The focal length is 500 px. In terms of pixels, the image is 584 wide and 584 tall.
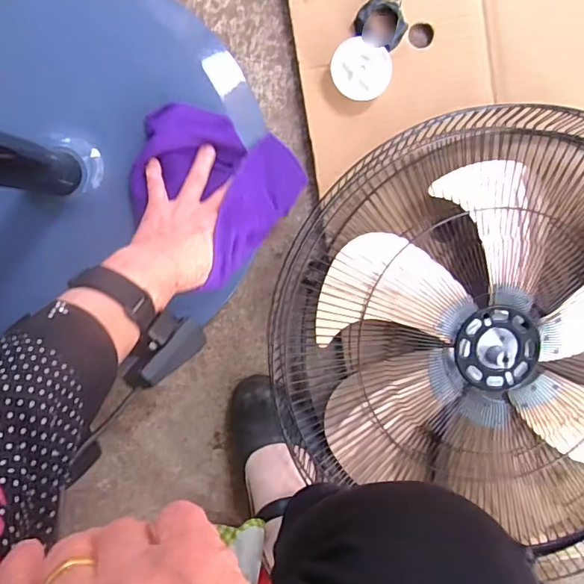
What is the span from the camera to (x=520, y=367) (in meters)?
0.554

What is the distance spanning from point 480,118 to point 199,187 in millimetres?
302

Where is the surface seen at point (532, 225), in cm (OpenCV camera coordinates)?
(26.4, -7.4, 54.9)

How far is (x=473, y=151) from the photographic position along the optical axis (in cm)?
53.5

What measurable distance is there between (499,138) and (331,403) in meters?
0.342

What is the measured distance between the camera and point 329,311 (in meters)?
0.541

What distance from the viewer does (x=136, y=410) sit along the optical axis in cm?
59.2

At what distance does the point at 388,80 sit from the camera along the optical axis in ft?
1.765

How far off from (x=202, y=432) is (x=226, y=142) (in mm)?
339

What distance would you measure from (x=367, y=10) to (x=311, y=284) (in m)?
0.298

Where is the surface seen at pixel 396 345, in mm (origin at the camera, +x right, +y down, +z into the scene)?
(119, 61, 570)

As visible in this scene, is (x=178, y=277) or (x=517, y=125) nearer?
(x=178, y=277)

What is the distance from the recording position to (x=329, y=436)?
0.569 metres

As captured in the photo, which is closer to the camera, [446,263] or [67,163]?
[67,163]

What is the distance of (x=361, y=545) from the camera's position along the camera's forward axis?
0.224m

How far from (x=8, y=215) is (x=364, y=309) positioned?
386 mm

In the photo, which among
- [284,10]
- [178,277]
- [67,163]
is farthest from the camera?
[284,10]

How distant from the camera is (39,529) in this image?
0.273 meters

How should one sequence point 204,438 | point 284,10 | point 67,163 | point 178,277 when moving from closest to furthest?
point 178,277
point 67,163
point 284,10
point 204,438

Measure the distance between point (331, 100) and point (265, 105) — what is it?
7.5 centimetres

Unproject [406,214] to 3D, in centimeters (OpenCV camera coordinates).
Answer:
(12.6, -8.5, 54.8)

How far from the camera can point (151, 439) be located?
0.597m

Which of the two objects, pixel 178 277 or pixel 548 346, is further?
pixel 548 346
